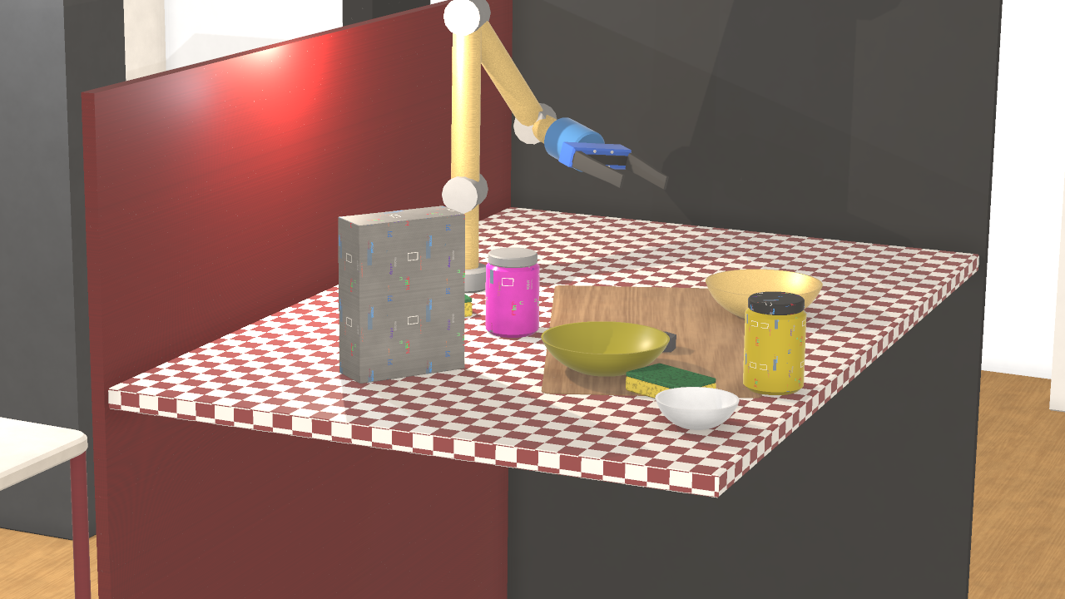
Query: Camera-to-jar at (x=775, y=343) range?
Result: 3.21m.
Query: What is the distance between the camera and point (x=482, y=291)?
Result: 3.78m.
Query: From the camera, how far is the box at (x=401, y=293)?
Result: 3.27m.
Query: Estimate how far from the lens the bowl at (x=696, y=406) is.
Result: 3.14m.
Query: I'm checking: point (x=836, y=404) further than 2.4m from the camera? True or false?
Result: True.
